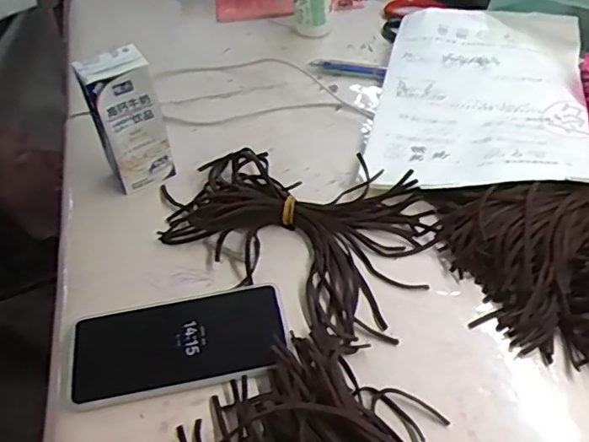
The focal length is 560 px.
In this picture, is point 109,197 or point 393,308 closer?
point 393,308

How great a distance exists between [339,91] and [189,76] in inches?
7.30

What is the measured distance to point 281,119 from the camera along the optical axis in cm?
62.4

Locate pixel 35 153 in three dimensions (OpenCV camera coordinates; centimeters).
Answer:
(-52.0, -13.6, 113.5)

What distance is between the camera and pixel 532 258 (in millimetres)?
445

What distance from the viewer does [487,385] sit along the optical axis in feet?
1.348

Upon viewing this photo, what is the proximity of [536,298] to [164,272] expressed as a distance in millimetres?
303

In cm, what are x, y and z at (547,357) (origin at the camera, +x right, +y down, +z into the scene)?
(18.7, 10.1, 41.8)

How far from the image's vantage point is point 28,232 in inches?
48.29

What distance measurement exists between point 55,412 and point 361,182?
1.039 ft

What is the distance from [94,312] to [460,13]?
20.78 inches

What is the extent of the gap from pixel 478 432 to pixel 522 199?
7.52 inches

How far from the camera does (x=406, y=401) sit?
401mm

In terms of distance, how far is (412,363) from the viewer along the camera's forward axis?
0.424 meters

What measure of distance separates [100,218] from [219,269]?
0.137 m

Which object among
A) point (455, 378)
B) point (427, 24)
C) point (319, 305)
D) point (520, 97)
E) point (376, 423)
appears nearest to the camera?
point (376, 423)

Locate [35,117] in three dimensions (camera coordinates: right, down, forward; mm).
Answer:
(-514, -205, 1120)

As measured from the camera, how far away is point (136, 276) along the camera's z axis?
0.487m

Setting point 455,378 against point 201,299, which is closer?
point 455,378

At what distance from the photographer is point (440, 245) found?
48.6 cm

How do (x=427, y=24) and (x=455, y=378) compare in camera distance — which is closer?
(x=455, y=378)

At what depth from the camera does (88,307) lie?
462mm

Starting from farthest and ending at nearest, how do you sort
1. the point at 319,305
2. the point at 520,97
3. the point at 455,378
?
1. the point at 520,97
2. the point at 319,305
3. the point at 455,378
